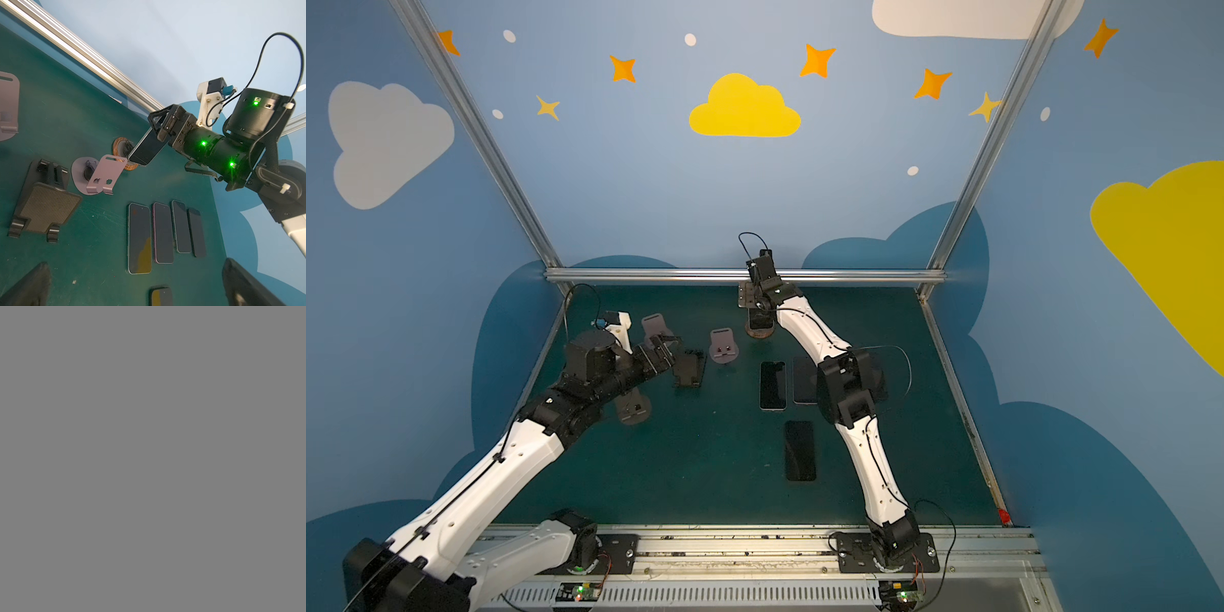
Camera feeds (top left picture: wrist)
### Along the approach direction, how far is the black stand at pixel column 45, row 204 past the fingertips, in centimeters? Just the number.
13.0

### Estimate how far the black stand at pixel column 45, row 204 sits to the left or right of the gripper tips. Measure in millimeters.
121 left

